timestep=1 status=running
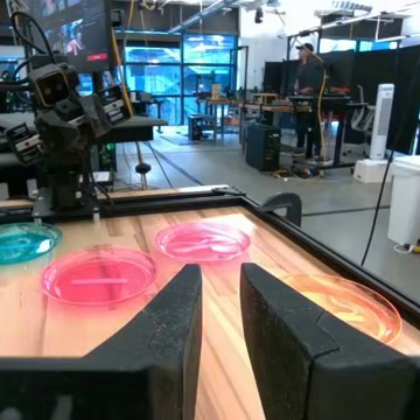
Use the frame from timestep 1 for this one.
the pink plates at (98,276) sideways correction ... 13 centimetres left
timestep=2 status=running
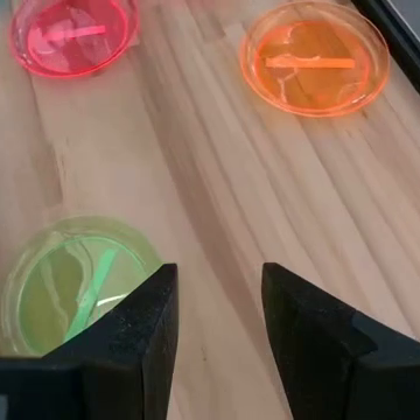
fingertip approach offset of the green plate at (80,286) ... 21 centimetres
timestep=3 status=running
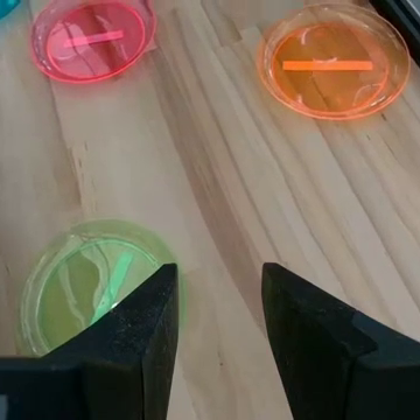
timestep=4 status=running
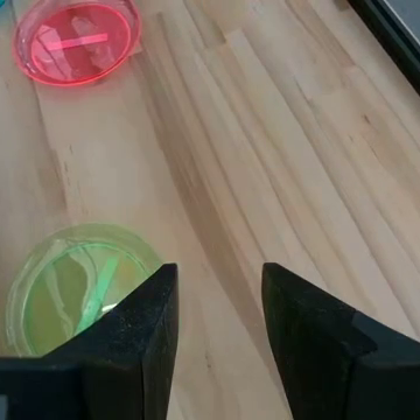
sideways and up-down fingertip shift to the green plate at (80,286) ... 11 centimetres left; 13 centimetres down
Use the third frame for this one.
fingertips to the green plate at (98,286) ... 27 centimetres
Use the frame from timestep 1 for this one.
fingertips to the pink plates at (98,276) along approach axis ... 36 centimetres
